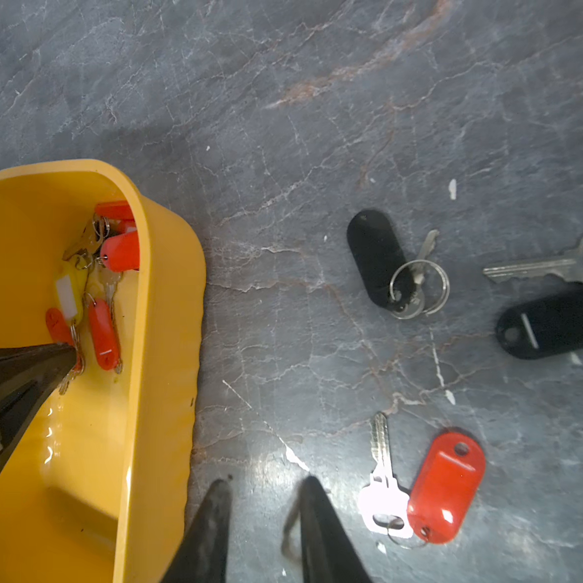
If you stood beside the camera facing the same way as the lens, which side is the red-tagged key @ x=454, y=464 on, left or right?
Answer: right
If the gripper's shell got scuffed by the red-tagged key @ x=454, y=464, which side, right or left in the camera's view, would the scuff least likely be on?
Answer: left
